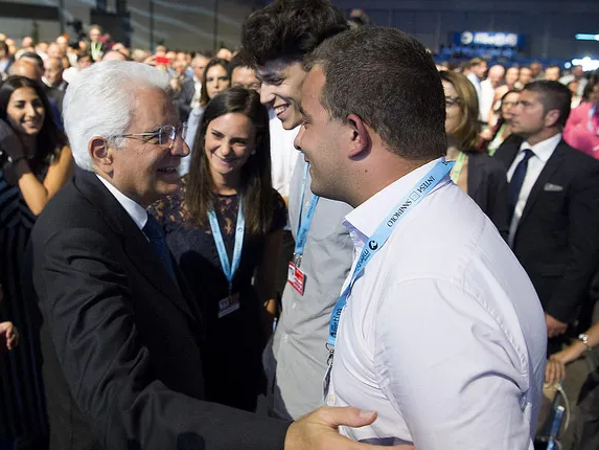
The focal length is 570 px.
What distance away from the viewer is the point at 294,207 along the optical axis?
241 centimetres

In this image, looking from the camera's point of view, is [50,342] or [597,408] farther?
[597,408]

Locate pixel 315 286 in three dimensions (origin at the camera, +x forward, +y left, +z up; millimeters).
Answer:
(1930, -53, -208)

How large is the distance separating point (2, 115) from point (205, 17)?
21.7 metres

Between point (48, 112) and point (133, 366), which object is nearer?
point (133, 366)

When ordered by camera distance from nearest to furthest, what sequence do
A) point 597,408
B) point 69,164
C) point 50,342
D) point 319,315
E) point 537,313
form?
point 537,313 < point 50,342 < point 319,315 < point 597,408 < point 69,164

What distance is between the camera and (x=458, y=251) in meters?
1.00

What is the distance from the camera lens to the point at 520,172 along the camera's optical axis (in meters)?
3.65

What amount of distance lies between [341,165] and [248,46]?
3.51ft

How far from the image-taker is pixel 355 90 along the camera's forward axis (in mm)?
1170

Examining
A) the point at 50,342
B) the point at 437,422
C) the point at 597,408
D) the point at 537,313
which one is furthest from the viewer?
the point at 597,408

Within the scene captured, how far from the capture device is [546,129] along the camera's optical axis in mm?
3621

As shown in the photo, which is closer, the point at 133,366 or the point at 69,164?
the point at 133,366

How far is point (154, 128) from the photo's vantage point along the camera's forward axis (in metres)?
1.72

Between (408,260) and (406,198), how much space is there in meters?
0.17

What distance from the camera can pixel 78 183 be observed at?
161 centimetres

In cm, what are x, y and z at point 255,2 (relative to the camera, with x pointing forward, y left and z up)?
(2566, 199, 1006)

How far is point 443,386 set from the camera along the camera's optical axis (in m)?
0.90

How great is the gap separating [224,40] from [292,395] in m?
24.1

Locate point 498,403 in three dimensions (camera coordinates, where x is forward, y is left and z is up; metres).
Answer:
(0.88, -0.31, -0.28)

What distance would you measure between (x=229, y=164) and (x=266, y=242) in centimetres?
43

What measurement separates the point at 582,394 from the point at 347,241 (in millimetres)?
1842

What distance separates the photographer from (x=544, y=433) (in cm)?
271
